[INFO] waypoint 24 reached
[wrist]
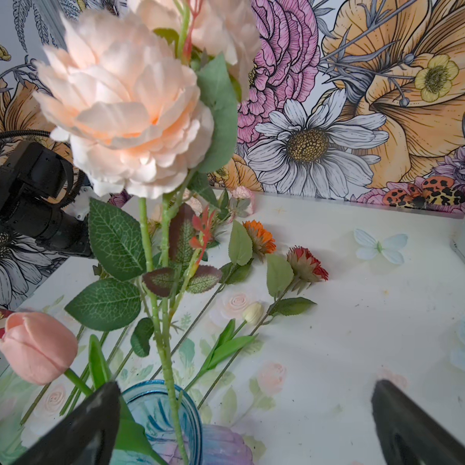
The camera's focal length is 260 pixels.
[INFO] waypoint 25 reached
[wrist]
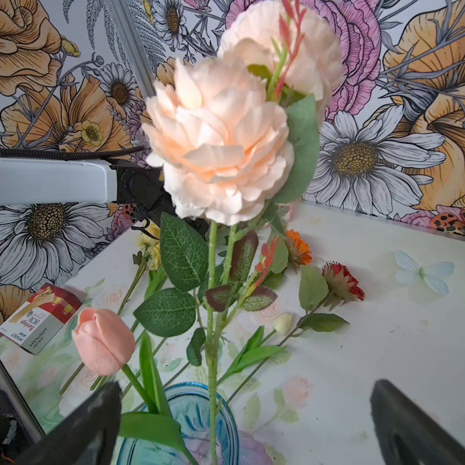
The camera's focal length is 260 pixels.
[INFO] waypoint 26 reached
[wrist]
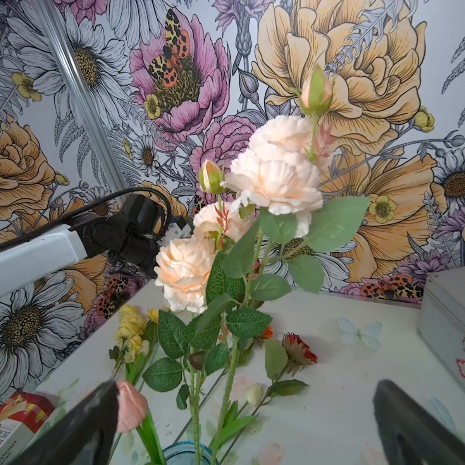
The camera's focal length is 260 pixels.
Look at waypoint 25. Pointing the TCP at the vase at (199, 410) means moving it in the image down.
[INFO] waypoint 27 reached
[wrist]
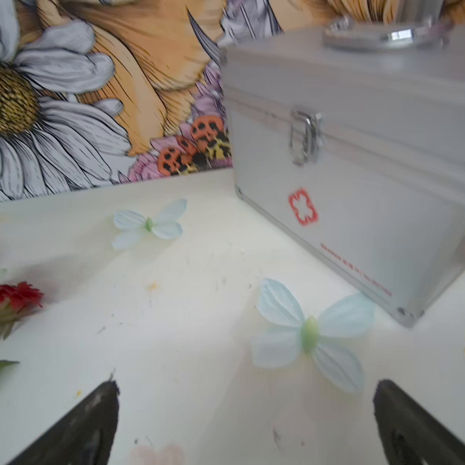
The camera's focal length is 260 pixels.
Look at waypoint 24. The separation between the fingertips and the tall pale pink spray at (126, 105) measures 10.8 centimeters.
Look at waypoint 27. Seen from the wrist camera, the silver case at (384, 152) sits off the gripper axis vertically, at 6.3 centimeters up.
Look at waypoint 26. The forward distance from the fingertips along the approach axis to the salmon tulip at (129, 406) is 9.7 centimeters.
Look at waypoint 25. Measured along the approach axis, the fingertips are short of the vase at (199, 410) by 8.5 centimeters.
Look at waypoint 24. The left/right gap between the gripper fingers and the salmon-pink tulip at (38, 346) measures 12.6 centimeters to the left.
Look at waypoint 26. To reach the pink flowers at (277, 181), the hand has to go right.
